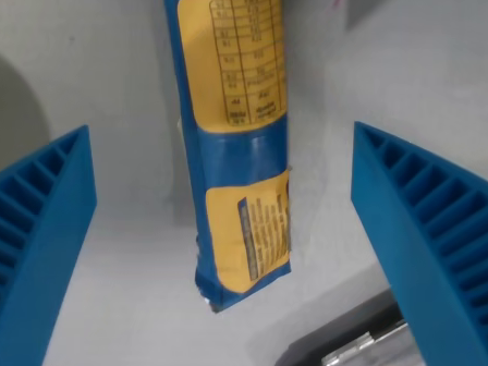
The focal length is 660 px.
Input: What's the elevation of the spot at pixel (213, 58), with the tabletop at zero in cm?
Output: Its height is 2.8 cm.
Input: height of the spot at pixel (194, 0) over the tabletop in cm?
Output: It's 2.7 cm up.
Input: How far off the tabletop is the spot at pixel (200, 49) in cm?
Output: It's 2.7 cm up.
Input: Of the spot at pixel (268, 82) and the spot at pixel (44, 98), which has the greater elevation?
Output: The spot at pixel (268, 82) is higher.
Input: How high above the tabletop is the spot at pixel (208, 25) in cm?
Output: It's 2.8 cm up.
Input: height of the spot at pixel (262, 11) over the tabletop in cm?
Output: It's 2.8 cm up.
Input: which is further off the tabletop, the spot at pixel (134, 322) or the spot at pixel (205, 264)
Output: The spot at pixel (205, 264) is higher.
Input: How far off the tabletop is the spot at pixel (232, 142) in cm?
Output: It's 2.9 cm up.
